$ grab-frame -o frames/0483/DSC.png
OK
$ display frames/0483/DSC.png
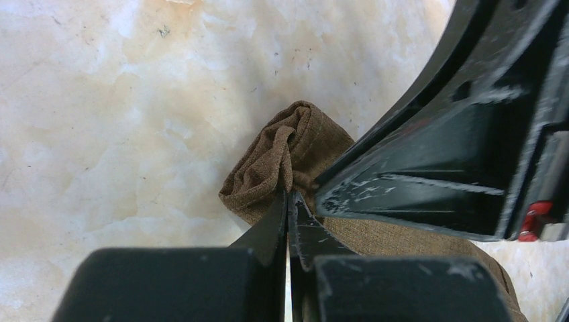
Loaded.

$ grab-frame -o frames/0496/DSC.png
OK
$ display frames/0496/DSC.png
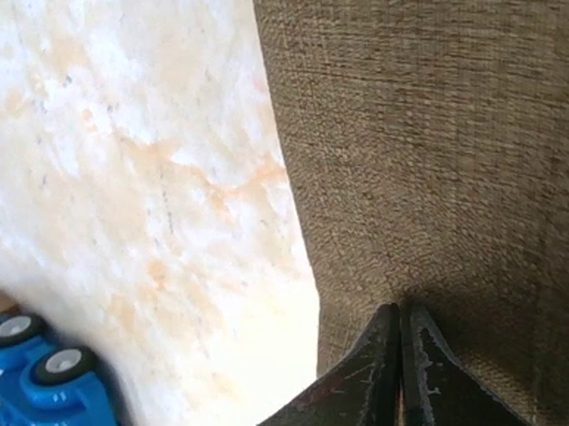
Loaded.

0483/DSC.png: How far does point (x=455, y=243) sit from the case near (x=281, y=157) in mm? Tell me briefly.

Straight-line distance, the case near (x=281, y=157) to point (x=455, y=243): 192 mm.

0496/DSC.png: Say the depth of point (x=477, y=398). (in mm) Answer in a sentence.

From the look of it, point (x=477, y=398) is 85 mm from the camera.

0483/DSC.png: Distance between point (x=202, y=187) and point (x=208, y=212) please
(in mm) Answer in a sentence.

Point (x=208, y=212) lies at a distance from point (x=202, y=187) of about 15 mm.

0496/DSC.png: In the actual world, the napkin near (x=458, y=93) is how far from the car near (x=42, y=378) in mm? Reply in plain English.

Straight-line distance, the napkin near (x=458, y=93) to the car near (x=42, y=378): 265 mm.

